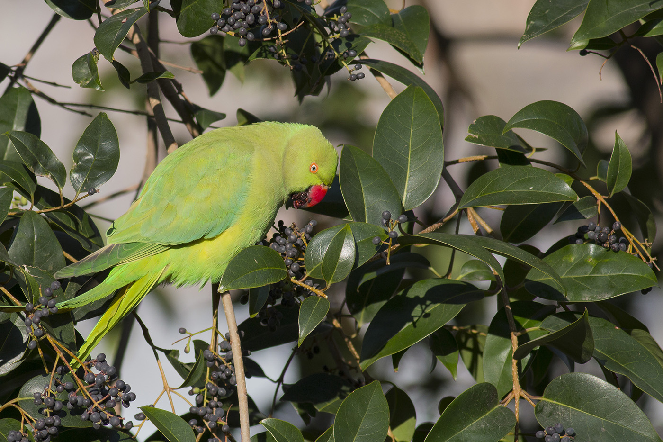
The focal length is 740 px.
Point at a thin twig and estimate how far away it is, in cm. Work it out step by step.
Pixel: (238, 365)
Endpoints: (227, 291), (248, 441)
Size in pixels = √((248 - 227)² + (441 - 291)²) = 151 px
Real size ≈ 10.9 cm
Distance = focal length × real size / size in pixels = 740 × 10.9 / 151 = 53.4 cm
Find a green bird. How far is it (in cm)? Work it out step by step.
Pixel: (204, 213)
Endpoints: (61, 311), (319, 131)
Size in pixels = √((319 - 61)² + (311 - 131)²) = 315 px
Real size ≈ 28.5 cm
Distance = focal length × real size / size in pixels = 740 × 28.5 / 315 = 67.0 cm
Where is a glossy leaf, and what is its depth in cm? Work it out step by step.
Pixel: (591, 274)
Endpoints: (528, 276), (652, 271)
Size in pixels = √((652 - 528)² + (276 - 271)²) = 124 px
Real size ≈ 9.4 cm
Distance = focal length × real size / size in pixels = 740 × 9.4 / 124 = 56.1 cm
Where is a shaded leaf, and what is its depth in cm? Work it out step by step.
Pixel: (409, 145)
Endpoints: (407, 88), (415, 206)
Size in pixels = √((415 - 407)² + (206 - 88)²) = 118 px
Real size ≈ 9.3 cm
Distance = focal length × real size / size in pixels = 740 × 9.3 / 118 = 58.3 cm
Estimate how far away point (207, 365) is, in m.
0.58
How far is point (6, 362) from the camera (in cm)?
52.7
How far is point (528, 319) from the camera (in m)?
0.59
